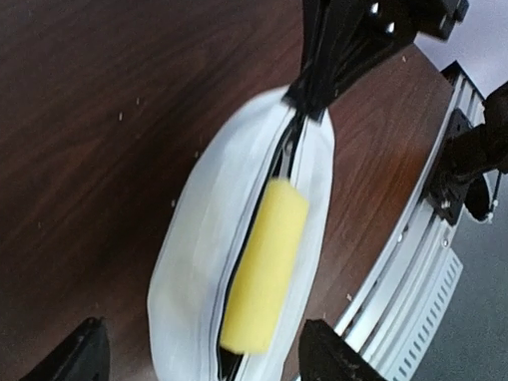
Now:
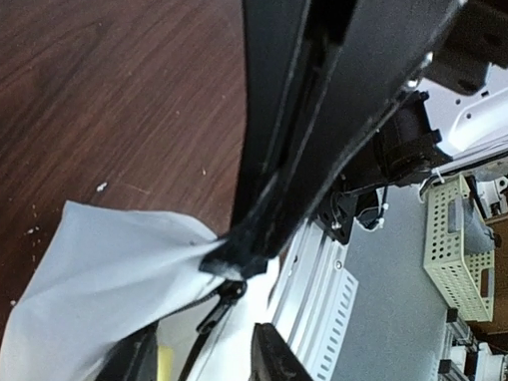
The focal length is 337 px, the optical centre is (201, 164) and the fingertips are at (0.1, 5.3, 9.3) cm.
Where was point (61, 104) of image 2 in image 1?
[226, 72]
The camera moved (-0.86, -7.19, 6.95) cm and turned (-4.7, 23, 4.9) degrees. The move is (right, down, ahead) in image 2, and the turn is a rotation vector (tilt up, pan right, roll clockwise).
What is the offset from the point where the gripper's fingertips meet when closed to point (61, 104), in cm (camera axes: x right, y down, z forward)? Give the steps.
In image 1: (226, 72)
Lens distortion: noticeable, but triangulation still works here
With the camera's turn undone = (226, 72) rotated by (4.7, -23, -4.9) degrees = (75, 39)
Disparity in y = 39 − 104 = -65 px
Pixels from centre = 39 − 164 = -125 px
Depth = (focal length × move down − pixels from centre × move ahead) ÷ disparity = (337 × (-7.19) − (-125) × 6.95) ÷ (-65) = (-2423.03 − (-868.75)) ÷ (-65) = -1554.28 ÷ (-65) = 23.9 cm
Right of the camera ≈ -10.6 cm
Down from the camera ≈ -4.6 cm
From the fingertips = (right, down, depth) − fingertips = (-10.6, -4.6, 23.9) − (0.1, 5.3, 9.3) = (-10.7, -9.9, 14.6) cm
Between the fingers? no
